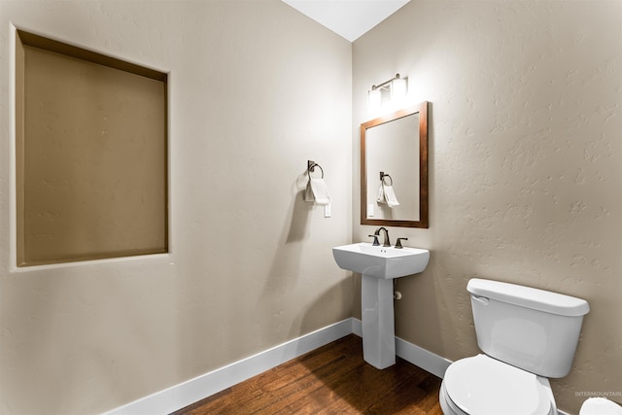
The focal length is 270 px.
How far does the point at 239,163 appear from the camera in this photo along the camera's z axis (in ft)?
5.72

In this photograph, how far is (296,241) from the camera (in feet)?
6.67

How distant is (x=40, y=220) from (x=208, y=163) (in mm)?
801

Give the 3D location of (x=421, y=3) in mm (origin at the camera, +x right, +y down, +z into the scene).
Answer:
(766, -1418, 1863)

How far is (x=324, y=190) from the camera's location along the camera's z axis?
206cm

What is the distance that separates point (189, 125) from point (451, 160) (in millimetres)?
1618

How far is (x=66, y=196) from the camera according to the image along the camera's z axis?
4.20ft

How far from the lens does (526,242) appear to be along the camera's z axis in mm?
1401

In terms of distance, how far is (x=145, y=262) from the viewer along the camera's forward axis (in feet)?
4.65

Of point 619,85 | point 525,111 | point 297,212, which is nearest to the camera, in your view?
point 619,85

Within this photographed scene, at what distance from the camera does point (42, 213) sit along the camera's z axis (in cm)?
123

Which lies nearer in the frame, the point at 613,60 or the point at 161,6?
the point at 613,60

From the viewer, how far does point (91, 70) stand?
135cm

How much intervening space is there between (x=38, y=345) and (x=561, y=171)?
2.52 meters

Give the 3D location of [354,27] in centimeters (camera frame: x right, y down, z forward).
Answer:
(36, -148, 221)

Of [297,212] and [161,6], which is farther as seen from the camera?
[297,212]

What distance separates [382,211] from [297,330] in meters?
1.13

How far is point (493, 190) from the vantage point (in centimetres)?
152

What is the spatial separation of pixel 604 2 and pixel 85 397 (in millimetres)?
2973

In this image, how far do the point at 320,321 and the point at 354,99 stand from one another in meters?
1.91

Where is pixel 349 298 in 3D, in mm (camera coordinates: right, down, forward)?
(342, 813, 2387)

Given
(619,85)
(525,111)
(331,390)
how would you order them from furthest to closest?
(331,390) → (525,111) → (619,85)
